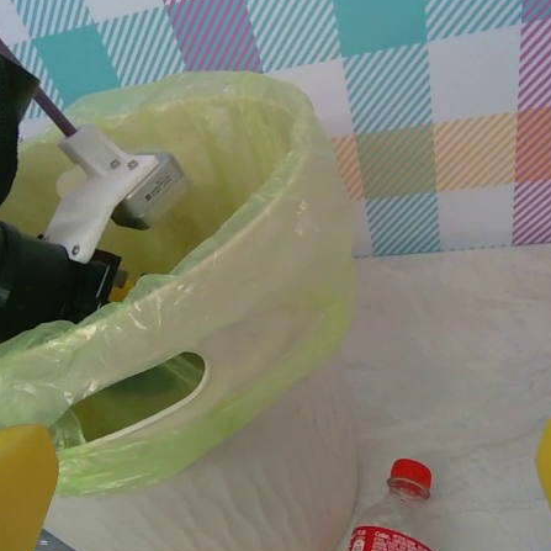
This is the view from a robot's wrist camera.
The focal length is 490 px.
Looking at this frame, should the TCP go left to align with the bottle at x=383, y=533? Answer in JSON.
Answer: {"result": false}
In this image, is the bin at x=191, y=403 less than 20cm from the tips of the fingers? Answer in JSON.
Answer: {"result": true}
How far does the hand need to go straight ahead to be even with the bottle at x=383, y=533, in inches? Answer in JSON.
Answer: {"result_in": 5.4}
